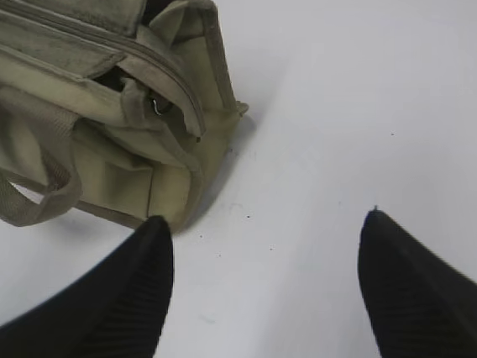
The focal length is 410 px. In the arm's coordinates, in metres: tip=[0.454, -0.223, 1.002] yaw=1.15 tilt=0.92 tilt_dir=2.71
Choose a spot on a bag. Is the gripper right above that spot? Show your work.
Bag: at (120, 110)
Where the gripper would land: (258, 334)
Gap right in the picture: about -0.079 m
Gap up in the picture: about 0.100 m
Picture right, in the arm's axes = (cos(yaw), sin(yaw)) = (cos(1.15), sin(1.15)) = (0.408, 0.913)
Picture up, in the arm's axes = (-sin(yaw), cos(yaw)) = (-0.913, 0.408)
Move = gap right * picture right + gap up * picture up = -0.079 * (0.408, 0.913) + 0.100 * (-0.913, 0.408) = (-0.124, -0.031) m
Target = tip + move = (0.454, -0.223) + (-0.124, -0.031) = (0.330, -0.254) m
Distance to move = sqrt((-0.124)^2 + (-0.031)^2) = 0.128 m
Lined up (within 0.02 m)? 0.128 >= 0.02, so no
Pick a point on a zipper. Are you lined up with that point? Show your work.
Zipper: at (99, 36)
Where the gripper would land: (258, 334)
Gap right in the picture: about -0.102 m
Gap up in the picture: about 0.160 m
Picture right, in the arm's axes = (cos(yaw), sin(yaw)) = (cos(1.15), sin(1.15)) = (0.408, 0.913)
Picture up, in the arm's axes = (-sin(yaw), cos(yaw)) = (-0.913, 0.408)
Move = gap right * picture right + gap up * picture up = -0.102 * (0.408, 0.913) + 0.160 * (-0.913, 0.408) = (-0.188, -0.028) m
Target = tip + move = (0.454, -0.223) + (-0.188, -0.028) = (0.266, -0.251) m
Distance to move = sqrt((-0.188)^2 + (-0.028)^2) = 0.190 m
Lined up (within 0.02 m)? 0.190 >= 0.02, so no
